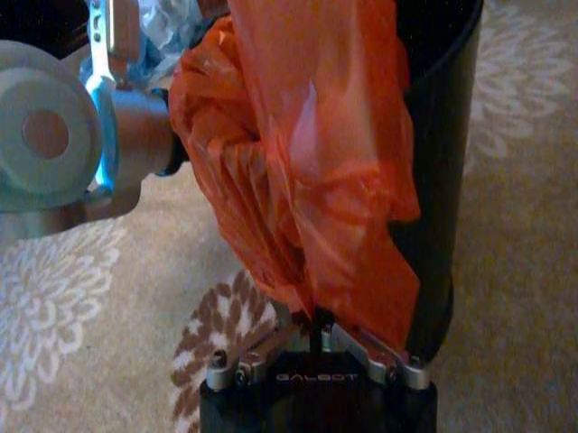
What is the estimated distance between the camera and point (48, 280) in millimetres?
573

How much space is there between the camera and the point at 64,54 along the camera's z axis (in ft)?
5.251

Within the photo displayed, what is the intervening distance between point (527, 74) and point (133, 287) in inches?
28.36

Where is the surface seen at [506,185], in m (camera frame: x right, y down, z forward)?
(0.295, -0.038, 0.403)

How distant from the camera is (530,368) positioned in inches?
11.51

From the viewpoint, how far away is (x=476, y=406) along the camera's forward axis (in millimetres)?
291

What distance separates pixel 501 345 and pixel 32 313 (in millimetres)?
734

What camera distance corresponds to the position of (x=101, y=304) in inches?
19.47

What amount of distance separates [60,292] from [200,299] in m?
0.312

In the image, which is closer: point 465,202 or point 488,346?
point 488,346

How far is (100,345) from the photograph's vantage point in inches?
17.69

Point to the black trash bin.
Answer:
[440, 135]

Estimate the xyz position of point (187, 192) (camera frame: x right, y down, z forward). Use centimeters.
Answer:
(-21.5, -4.6, 60.7)

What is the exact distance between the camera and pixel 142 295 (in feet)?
1.578

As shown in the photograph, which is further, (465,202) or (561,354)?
(465,202)

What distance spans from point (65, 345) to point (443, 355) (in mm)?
550

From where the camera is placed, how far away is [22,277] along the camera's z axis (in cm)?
61.0

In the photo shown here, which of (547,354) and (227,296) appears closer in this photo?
(547,354)
